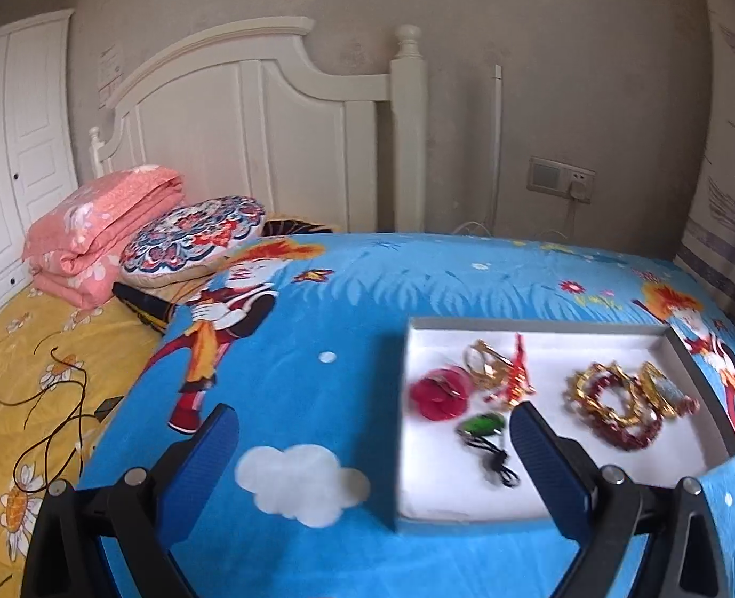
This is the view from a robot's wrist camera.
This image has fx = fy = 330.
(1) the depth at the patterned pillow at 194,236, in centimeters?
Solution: I'd say 59.2 cm.
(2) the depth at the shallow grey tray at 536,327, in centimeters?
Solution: I'd say 26.3 cm.
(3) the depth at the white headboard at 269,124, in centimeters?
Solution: I'd say 80.0 cm.
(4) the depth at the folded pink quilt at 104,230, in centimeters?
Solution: I'd say 70.3 cm.
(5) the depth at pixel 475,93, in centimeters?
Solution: I'd say 64.8 cm.
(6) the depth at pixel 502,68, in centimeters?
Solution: I'd say 59.0 cm.
